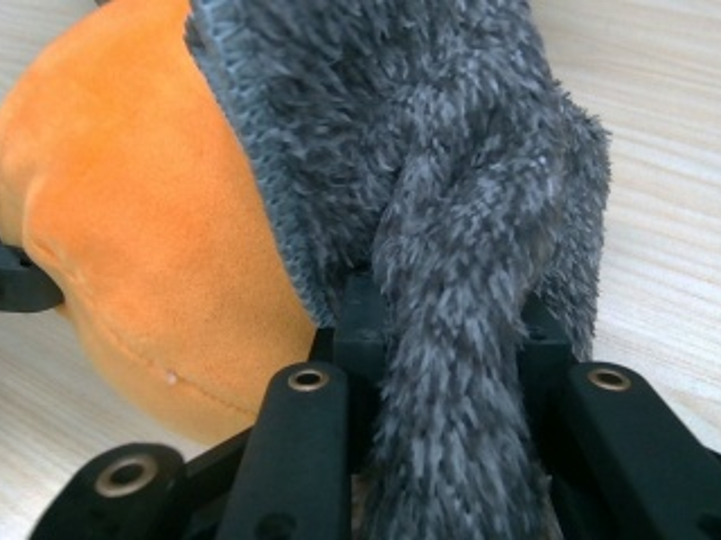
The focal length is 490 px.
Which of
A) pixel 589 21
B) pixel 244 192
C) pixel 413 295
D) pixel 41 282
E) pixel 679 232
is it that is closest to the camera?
pixel 413 295

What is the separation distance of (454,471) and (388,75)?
7.5 cm

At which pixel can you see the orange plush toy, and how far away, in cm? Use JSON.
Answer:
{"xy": [125, 246], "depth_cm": 10.9}

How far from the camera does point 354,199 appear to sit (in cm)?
10.0

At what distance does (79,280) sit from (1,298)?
5.3 centimetres

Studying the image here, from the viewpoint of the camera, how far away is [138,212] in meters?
0.11

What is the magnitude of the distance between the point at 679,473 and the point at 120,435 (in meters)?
0.19

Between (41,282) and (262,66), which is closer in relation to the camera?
(262,66)

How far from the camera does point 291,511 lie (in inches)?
1.96

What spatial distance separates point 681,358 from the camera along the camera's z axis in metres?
0.17

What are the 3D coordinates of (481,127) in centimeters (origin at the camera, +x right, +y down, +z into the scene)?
(2.3, -2.8, 9.4)

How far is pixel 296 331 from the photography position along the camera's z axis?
0.388 ft

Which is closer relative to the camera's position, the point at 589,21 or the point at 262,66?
the point at 262,66

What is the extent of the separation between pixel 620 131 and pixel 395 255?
19.2cm

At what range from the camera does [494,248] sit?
8.1 cm

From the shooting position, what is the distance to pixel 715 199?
20.4 centimetres

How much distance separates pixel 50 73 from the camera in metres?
0.12

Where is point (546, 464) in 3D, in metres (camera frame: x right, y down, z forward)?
(0.029, 0.030, 0.074)
